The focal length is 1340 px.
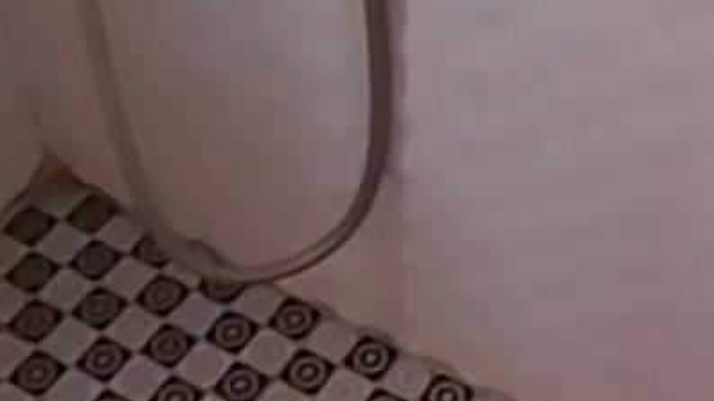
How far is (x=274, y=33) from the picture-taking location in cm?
88.5

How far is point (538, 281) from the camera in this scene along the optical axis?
0.892 meters

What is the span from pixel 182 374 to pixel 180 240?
0.368ft

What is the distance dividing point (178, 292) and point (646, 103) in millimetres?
497

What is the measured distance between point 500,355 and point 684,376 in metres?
0.153

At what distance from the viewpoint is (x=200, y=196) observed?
1064 millimetres

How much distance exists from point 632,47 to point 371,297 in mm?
372

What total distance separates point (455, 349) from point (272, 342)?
15.1 cm

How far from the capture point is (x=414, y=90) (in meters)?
0.830

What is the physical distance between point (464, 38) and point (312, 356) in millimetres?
375

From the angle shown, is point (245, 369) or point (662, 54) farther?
point (245, 369)

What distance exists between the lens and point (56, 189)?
1160 millimetres

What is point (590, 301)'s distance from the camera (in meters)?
0.875

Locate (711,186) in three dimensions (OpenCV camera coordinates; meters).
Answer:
(0.200, -0.008, 0.743)

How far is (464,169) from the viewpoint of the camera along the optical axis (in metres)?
0.853

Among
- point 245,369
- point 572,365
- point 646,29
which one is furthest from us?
point 245,369

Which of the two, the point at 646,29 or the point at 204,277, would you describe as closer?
the point at 646,29

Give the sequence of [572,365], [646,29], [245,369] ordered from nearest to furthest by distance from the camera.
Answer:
[646,29]
[572,365]
[245,369]

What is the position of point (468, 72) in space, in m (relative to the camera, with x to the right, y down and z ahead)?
(0.065, -0.075, 0.790)

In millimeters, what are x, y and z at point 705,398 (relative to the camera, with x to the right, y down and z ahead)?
(231, 132, 879)

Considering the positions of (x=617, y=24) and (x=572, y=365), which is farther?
(x=572, y=365)

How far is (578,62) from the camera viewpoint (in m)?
0.730

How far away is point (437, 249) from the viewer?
3.051 feet
